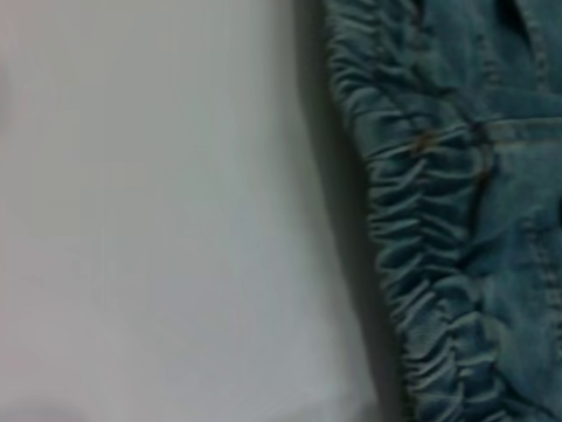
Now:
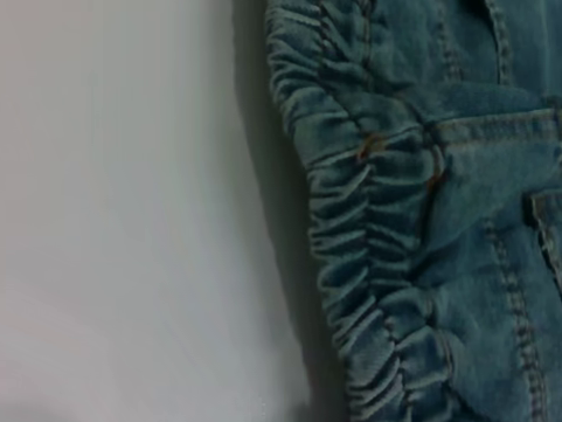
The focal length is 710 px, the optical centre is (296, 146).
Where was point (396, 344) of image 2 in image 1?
[448, 324]
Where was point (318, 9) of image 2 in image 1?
[373, 18]
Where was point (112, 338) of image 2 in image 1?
[197, 305]
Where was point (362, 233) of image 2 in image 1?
[417, 221]
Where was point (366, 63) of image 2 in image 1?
[415, 68]
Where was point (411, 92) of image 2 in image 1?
[459, 96]
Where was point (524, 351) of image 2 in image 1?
out of view
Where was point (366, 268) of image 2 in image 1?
[420, 254]
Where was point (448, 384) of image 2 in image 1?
[494, 365]
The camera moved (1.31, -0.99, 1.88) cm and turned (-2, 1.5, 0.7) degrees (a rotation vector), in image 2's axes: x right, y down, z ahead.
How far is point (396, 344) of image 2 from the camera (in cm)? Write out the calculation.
Match in image 1: (448, 324)
Lens distortion: small
With the camera's turn undone = (448, 324) rotated by (2, -1.5, -0.7) degrees = (430, 295)
Disparity in y = 295 − 344 = -49 px
Pixels from centre = 295 − 146 = 149 px
Depth = (focal length × move down − pixels from centre × move ahead) / disparity = (710 × (-0.99) − 149 × 1.88) / (-49) = (-702.9 − 280.12) / (-49) = -983.02 / (-49) = 20.1 cm
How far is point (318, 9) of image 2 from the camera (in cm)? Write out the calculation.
Match in image 1: (373, 18)
Lens distortion: small
With the camera's turn undone = (373, 18) rotated by (2, -1.5, -0.7) degrees = (353, -8)
Disparity in x = 353 − 318 = 35 px
Pixels from centre = 353 − 296 = 57 px
Depth = (focal length × move right − pixels from centre × move ahead) / disparity = (710 × 1.31 − 57 × 1.88) / 35 = (930.1 − 107.16) / 35 = 822.94 / 35 = 23.5 cm
